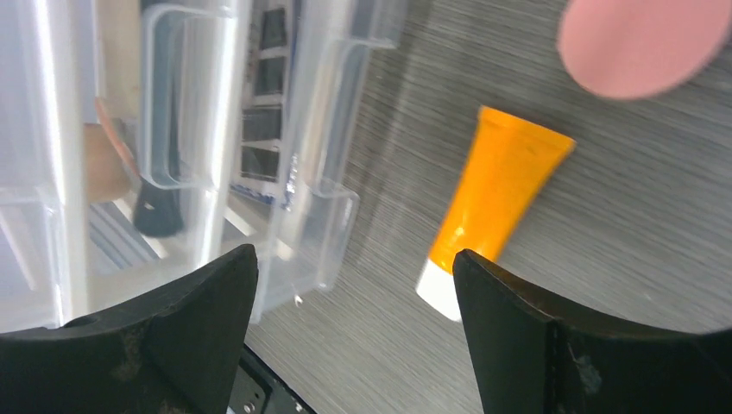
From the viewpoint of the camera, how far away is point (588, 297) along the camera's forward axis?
0.192m

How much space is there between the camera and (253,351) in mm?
377

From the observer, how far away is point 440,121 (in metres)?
0.213

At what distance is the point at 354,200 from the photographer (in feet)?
0.850

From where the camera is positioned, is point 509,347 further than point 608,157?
No

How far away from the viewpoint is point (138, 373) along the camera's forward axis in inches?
2.78

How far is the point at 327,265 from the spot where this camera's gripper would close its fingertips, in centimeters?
13.8

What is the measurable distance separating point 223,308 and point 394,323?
0.175m

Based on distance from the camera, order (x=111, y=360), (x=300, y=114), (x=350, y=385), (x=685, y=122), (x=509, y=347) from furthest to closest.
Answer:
(x=350, y=385) > (x=300, y=114) > (x=685, y=122) > (x=509, y=347) > (x=111, y=360)

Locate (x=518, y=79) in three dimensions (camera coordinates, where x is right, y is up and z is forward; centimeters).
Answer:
(7.9, 6.6, 18.6)

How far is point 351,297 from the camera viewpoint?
284 mm

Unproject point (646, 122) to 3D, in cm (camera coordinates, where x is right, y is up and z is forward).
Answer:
(12.5, 3.9, 16.2)

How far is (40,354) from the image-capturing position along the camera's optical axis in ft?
0.160

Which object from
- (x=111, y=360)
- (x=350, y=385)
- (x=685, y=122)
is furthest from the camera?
(x=350, y=385)

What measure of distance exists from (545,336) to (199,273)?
0.093 meters

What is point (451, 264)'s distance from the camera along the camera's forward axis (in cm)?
21.0

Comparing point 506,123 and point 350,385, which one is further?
point 350,385

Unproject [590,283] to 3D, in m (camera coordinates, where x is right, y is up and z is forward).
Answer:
(0.117, -0.037, 0.190)

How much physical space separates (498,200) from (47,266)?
213 mm

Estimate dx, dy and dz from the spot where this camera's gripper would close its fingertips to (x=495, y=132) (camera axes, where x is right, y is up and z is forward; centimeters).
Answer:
(7.1, 5.8, 3.9)

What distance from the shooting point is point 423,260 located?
0.241 meters

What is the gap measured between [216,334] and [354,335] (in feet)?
0.650

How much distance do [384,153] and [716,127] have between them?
0.515ft

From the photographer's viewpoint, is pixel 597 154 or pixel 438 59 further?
pixel 438 59

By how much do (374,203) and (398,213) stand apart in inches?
0.74

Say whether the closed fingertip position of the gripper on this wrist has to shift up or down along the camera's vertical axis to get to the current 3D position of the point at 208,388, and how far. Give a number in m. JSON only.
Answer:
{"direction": "down", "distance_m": 0.031}

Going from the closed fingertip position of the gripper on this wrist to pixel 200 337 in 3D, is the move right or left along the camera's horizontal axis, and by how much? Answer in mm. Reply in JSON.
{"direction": "left", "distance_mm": 39}
